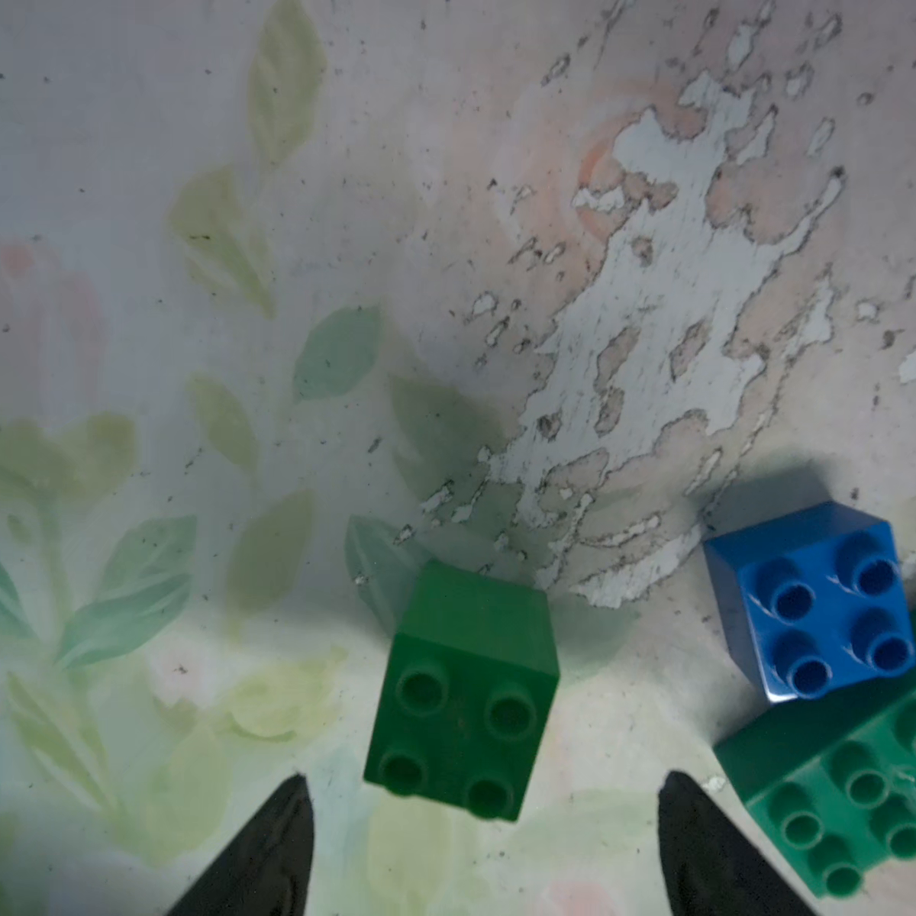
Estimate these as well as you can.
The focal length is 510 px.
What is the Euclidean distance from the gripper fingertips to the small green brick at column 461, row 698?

0.6 in

